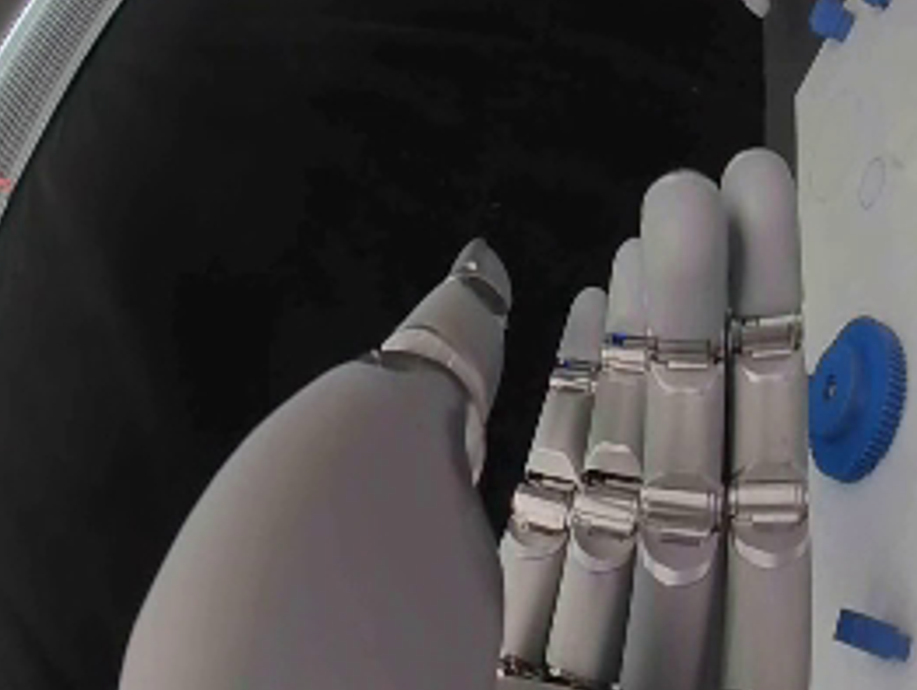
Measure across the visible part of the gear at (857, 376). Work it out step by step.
Physical size ≈ 5.9 cm
Endpoints: (857, 316), (857, 481)
Apparent size = 481 − 316 = 165 px
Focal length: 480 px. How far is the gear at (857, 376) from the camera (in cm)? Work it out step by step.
Distance = focal length × physical size / apparent size = 480 × 5.9 / 165 = 17.2 cm
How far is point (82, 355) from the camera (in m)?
0.702
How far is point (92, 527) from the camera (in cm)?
63.1
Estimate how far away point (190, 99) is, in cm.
79.7
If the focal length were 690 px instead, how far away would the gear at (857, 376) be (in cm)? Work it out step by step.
Distance = focal length × physical size / apparent size = 690 × 5.9 / 165 = 24.7 cm
